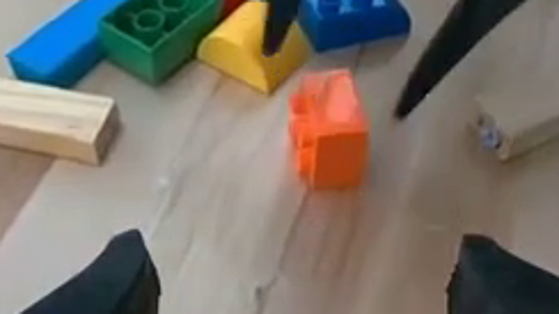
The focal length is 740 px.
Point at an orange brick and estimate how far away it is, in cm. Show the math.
Position in the image: (328, 120)
Edge pixels: (328, 72), (328, 189)
Apparent size = 189 - 72 = 117 px
Real size ≈ 4.5 cm
Distance from the camera = focal length · real size / apparent size = 740 · 4.5 / 117 = 28.5 cm
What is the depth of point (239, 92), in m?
0.32
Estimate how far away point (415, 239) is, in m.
0.27
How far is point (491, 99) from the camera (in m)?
0.30
